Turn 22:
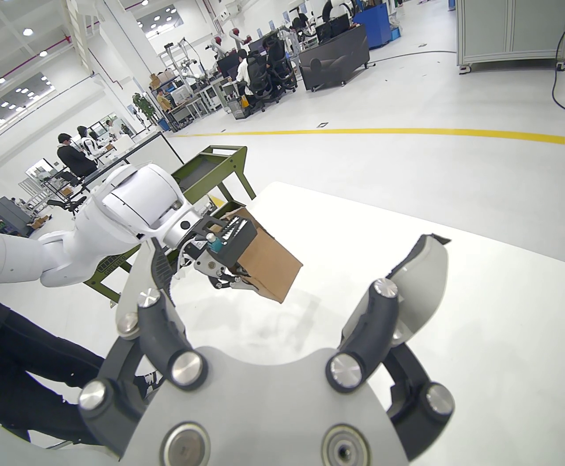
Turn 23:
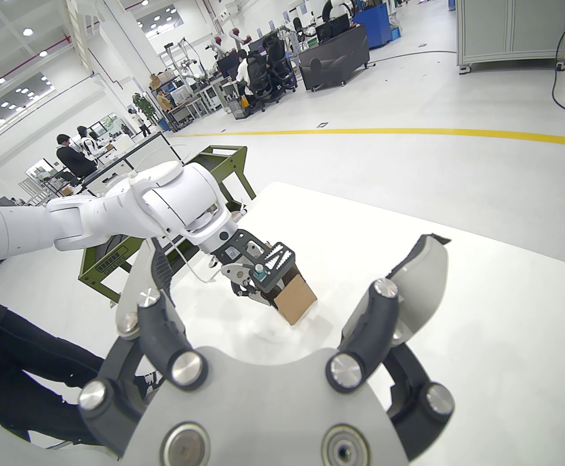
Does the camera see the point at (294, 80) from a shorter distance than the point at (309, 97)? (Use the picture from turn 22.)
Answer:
no
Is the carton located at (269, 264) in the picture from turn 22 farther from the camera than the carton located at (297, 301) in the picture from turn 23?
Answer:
no
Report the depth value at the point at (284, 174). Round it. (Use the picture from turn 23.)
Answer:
about 2.2 m
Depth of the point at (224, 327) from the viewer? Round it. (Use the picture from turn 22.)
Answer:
about 0.5 m
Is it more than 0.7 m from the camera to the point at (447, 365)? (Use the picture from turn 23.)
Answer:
no
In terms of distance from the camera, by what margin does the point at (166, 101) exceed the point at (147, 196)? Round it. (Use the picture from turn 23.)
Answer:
about 5.3 m
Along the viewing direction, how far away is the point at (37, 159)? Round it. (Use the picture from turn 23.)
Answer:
about 4.8 m
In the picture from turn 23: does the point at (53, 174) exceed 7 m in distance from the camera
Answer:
no
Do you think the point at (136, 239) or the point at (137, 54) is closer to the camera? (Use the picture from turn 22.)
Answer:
the point at (136, 239)
